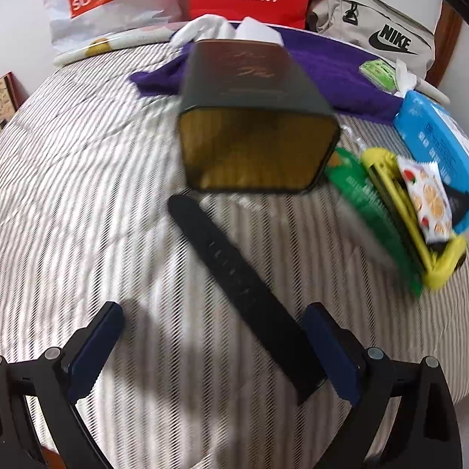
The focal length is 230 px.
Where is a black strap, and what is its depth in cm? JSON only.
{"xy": [280, 335], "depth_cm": 10.5}
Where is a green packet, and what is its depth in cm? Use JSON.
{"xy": [345, 172], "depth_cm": 13.1}
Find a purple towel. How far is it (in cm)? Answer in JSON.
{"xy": [330, 63], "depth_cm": 24.5}
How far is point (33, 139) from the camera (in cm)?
18.2
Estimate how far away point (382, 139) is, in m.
0.175
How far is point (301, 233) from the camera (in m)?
0.129
